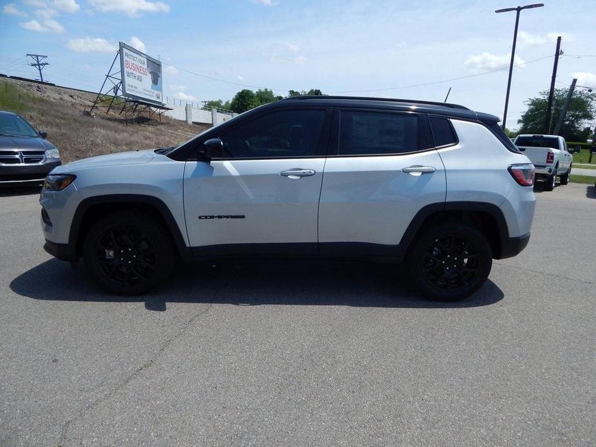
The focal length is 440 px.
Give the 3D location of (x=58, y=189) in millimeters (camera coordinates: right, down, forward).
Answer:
(-2227, -321, 4133)

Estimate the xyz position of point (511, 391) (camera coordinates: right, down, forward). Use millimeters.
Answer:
(1392, 1096, 2887)

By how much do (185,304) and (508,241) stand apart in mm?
3124

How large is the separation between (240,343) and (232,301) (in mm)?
832

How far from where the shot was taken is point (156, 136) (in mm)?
27844

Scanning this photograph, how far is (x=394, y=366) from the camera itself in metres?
3.15

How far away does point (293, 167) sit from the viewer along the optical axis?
13.3ft

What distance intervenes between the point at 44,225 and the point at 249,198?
204cm

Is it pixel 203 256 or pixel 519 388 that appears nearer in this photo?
pixel 519 388

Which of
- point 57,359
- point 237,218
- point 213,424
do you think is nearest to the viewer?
point 213,424

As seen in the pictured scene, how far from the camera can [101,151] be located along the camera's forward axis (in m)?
18.3

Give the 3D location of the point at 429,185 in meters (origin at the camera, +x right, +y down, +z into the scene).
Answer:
(1.21, -0.35, 4.09)

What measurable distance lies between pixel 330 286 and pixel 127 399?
2476 mm

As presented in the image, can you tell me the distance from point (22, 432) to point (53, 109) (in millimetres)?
26059

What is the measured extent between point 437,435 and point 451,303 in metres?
2.08

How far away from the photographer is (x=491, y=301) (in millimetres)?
4438

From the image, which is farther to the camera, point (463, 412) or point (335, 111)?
point (335, 111)

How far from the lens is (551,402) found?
2789 mm

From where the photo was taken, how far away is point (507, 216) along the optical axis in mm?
4191

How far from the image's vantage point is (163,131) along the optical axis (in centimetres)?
3425

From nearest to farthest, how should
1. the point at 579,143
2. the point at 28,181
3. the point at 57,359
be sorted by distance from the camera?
the point at 57,359 → the point at 28,181 → the point at 579,143

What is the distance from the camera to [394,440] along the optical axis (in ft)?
7.92

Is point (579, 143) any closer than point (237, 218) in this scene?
No
